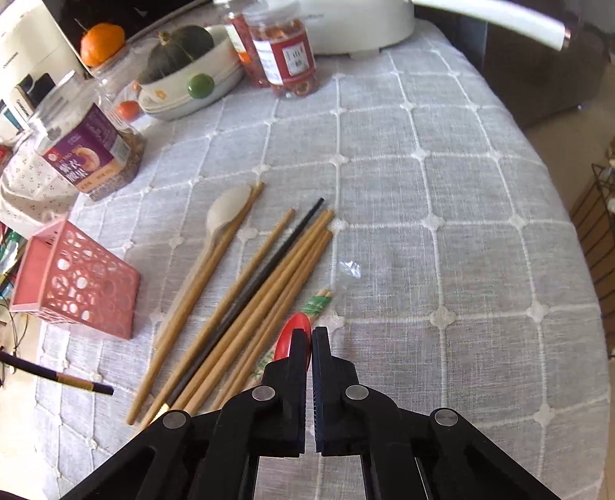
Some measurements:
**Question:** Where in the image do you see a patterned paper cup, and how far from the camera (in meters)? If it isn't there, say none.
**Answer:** none

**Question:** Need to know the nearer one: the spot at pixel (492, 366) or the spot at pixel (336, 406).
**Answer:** the spot at pixel (336, 406)

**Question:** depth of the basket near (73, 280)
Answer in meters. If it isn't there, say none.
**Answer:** 0.161 meters

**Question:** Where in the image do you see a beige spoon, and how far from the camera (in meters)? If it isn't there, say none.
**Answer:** (227, 209), 0.233 meters

